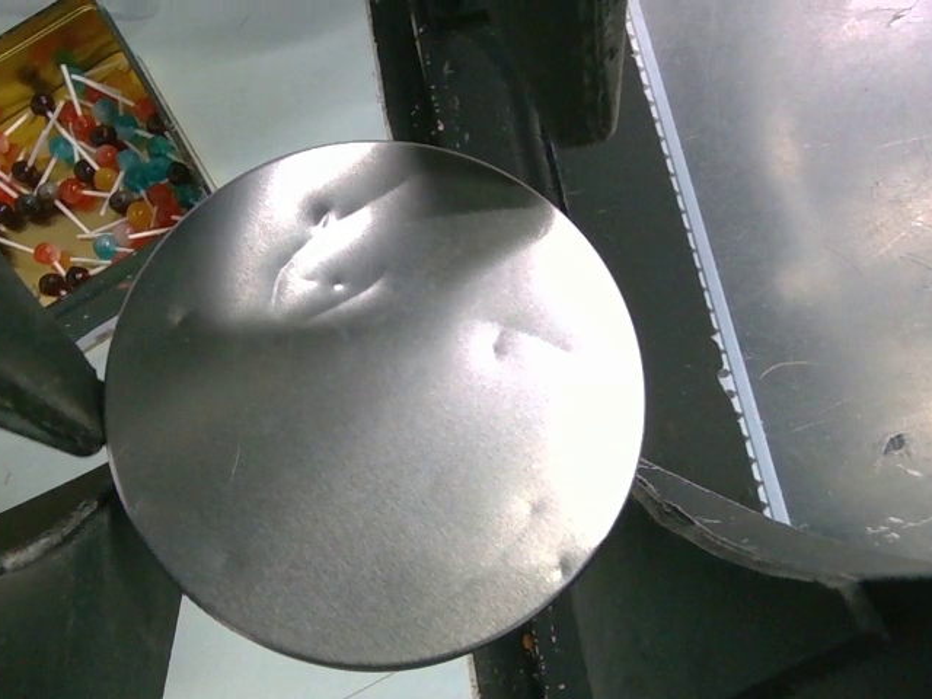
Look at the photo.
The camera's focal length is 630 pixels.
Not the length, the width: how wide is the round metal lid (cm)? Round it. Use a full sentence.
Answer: The physical width of the round metal lid comes out to 8 cm.
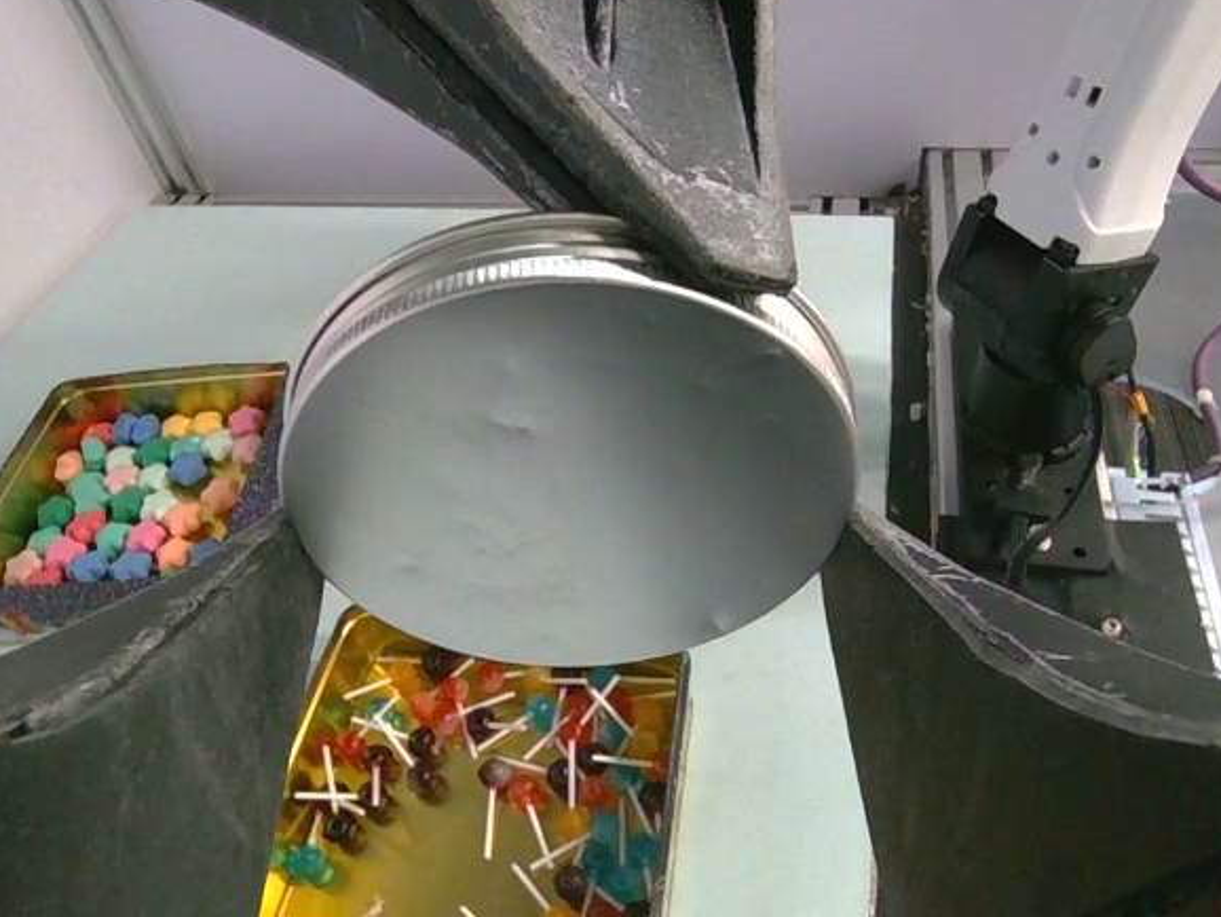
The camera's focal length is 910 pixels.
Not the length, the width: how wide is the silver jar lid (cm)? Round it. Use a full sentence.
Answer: The physical width of the silver jar lid comes out to 7 cm.
